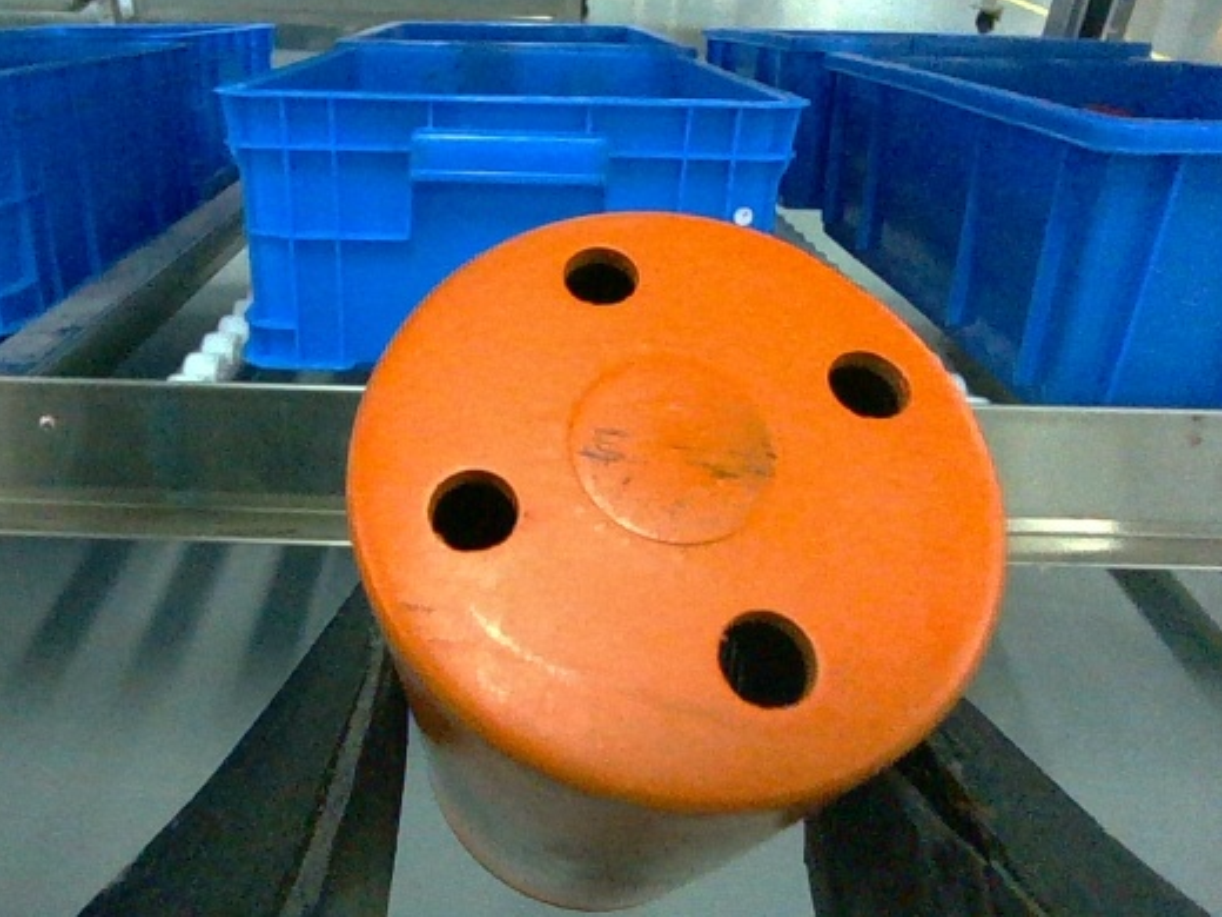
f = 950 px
**Question:** Depth reading at the orange cap?
**Answer:** It's about 6.4 cm away.

**Question:** Which of the big blue crate located at <395, 158> and the large blue crate located at <788, 59> is the camera farther from?
**Answer:** Farther: the large blue crate

**Question:** Does the orange cap measure wider than 9 cm across? Reply YES or NO.
**Answer:** NO

